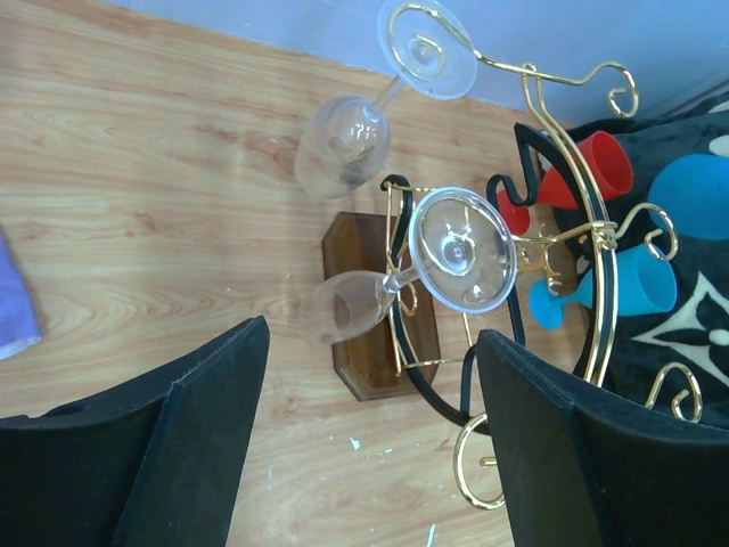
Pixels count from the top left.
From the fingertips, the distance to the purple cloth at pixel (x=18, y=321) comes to 32.6cm.
